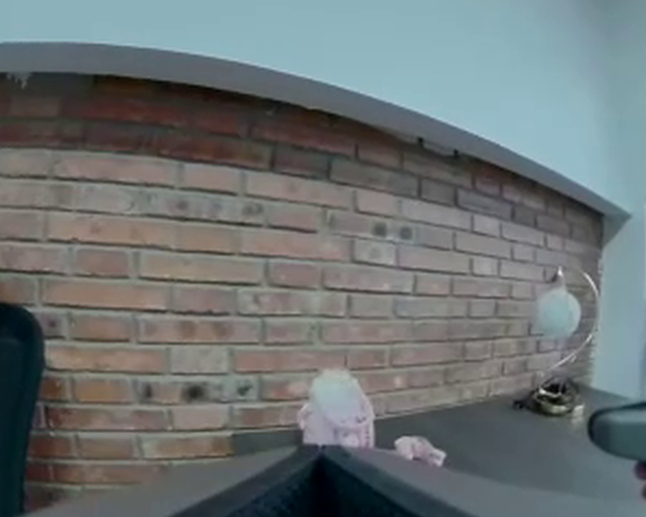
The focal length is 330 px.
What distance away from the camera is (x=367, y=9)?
58.3cm

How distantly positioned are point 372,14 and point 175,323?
71.4 cm

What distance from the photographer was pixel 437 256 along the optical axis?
79.0cm

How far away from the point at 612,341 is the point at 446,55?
1258 mm

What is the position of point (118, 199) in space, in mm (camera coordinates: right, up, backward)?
(-363, 110, -534)

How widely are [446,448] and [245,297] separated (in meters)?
0.496

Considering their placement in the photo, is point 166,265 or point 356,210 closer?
point 166,265

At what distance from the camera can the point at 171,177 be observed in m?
0.571

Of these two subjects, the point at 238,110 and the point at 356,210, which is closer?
the point at 238,110

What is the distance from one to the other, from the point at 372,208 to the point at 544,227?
66.9 centimetres

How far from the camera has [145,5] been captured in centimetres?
43.0

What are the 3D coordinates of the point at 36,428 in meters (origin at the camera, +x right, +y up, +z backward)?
(-0.530, -0.303, -0.444)

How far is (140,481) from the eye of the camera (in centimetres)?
51.1

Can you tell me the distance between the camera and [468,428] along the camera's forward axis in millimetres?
654

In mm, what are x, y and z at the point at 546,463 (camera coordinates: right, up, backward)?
(424, -380, -481)

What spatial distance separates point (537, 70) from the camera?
796mm

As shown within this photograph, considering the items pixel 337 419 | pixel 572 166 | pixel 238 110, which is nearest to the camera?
pixel 337 419

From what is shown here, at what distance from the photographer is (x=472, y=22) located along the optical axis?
69.8 cm

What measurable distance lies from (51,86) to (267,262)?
548mm

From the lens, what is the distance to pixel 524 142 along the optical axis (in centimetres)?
74.6

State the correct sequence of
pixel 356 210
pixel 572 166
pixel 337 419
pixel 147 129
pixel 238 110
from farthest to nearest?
pixel 572 166 → pixel 356 210 → pixel 238 110 → pixel 147 129 → pixel 337 419

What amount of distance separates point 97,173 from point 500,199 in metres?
0.990

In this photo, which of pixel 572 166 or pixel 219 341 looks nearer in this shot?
pixel 219 341
